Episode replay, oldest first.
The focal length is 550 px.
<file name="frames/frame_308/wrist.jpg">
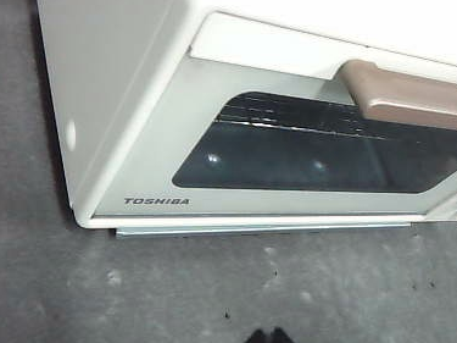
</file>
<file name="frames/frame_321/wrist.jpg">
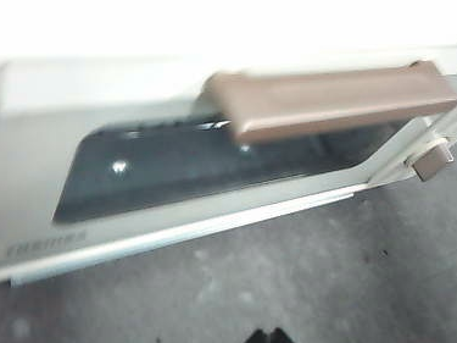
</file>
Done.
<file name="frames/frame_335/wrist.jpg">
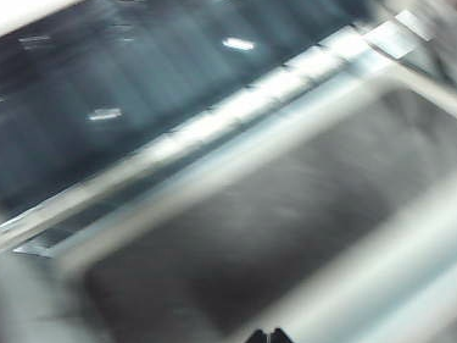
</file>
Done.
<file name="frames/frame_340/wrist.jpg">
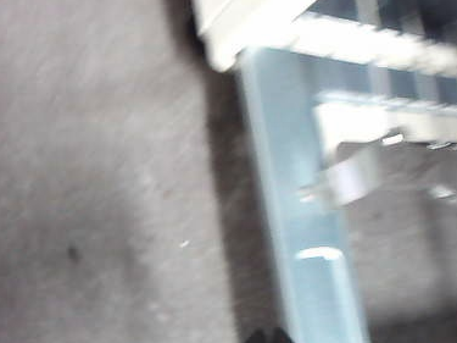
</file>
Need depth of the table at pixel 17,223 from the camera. roughly 18.5 centimetres
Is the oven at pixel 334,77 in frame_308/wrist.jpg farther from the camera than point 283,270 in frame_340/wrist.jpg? yes
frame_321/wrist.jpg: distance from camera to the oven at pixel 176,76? roughly 20.8 centimetres
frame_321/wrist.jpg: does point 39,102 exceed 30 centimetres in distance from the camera no
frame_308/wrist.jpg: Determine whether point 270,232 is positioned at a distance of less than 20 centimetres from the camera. no
